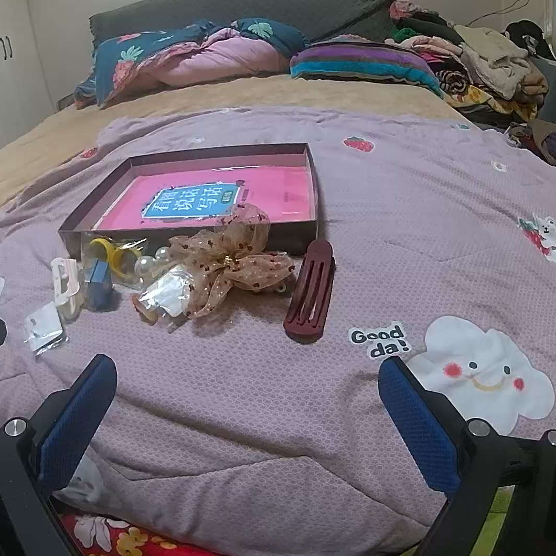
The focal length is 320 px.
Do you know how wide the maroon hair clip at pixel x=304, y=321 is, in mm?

32 mm.

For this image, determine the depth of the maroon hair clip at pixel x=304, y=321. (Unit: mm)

254 mm.

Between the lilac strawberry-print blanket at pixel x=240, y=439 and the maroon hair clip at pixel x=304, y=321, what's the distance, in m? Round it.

0.11 m.

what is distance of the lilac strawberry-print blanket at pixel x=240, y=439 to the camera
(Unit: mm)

197 mm.

